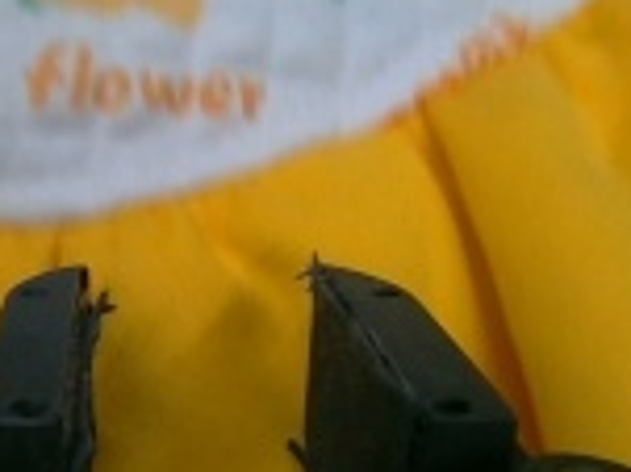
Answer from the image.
Ranking the point at [536, 64] and the point at [131, 169] by depth, the farther comes out as the point at [536, 64].
Between the point at [252, 169] and the yellow skirt at [578, 210], the distance is four centimetres.
The estimated depth of the yellow skirt at [578, 210] from the camera is twelve centimetres.
Of the point at [169, 252] and the point at [244, 2], the more distant from the viewpoint is the point at [244, 2].
